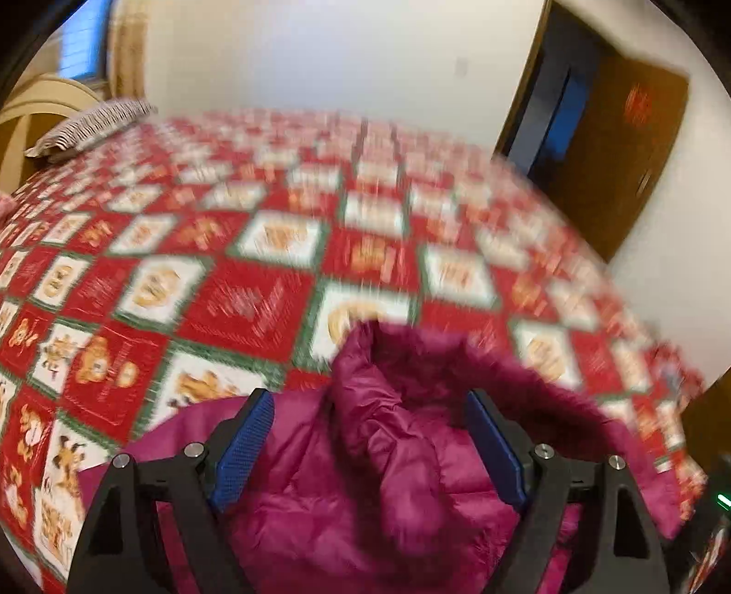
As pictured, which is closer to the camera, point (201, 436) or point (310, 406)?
point (201, 436)

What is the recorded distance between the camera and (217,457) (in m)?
0.065

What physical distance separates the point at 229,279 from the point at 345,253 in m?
0.119

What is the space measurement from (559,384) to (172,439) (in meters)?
0.315

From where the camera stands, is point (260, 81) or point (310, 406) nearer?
point (310, 406)

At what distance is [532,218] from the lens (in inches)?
21.08

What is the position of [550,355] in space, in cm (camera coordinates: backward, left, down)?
(-24.9, -19.5, 5.8)

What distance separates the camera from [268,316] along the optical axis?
215mm

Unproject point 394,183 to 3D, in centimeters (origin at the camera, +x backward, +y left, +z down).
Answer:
(-47.3, -5.1, -20.0)

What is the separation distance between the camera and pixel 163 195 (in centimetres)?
33.4

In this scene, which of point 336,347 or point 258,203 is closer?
point 336,347

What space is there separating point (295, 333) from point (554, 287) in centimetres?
35.8

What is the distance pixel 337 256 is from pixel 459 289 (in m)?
0.132

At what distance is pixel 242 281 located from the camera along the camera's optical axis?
235 mm

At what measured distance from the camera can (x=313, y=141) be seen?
60.0 centimetres

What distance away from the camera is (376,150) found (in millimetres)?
619

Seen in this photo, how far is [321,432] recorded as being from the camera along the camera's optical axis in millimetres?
147
